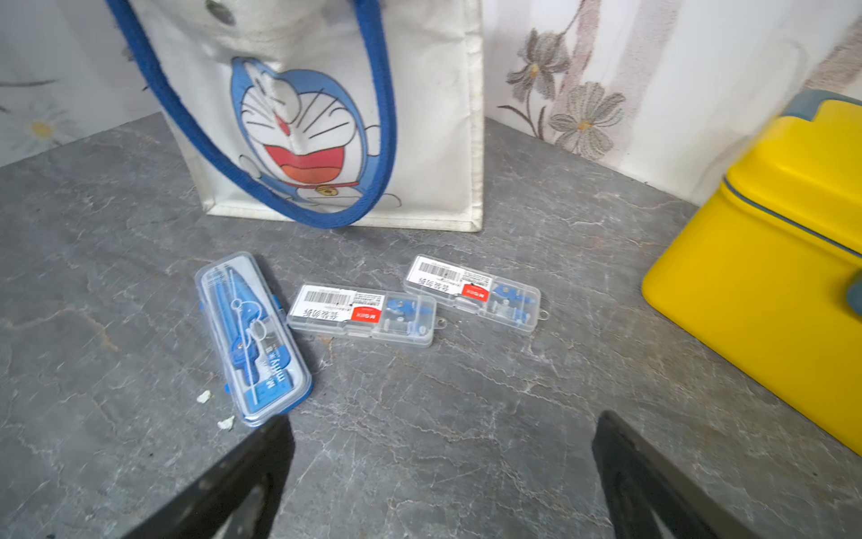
Question: Relative to the gripper, how far over to the left or right is the white canvas bag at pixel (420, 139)?
Answer: Centering the tool tip on the white canvas bag calls for a sideways translation of 17 mm to the left.

Question: How far must you still advance to be level with the blue compass set case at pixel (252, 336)?
Answer: The remaining forward travel before the fingers are even with the blue compass set case is 135 mm.

Question: Quick sanity check: is the yellow lidded box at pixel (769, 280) closer than 100 mm to the end effector tips? Return a boolean.
Answer: False

